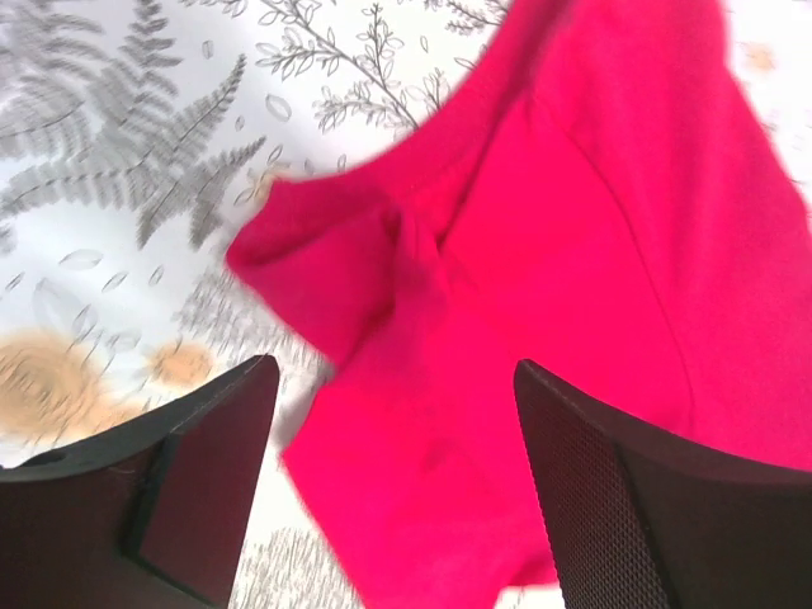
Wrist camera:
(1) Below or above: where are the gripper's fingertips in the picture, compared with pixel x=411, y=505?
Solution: above
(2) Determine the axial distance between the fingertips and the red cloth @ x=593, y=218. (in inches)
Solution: about 3.6 inches
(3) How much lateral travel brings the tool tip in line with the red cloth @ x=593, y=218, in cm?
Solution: right 8.9 centimetres
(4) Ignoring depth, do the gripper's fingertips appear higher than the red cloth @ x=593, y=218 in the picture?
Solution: no
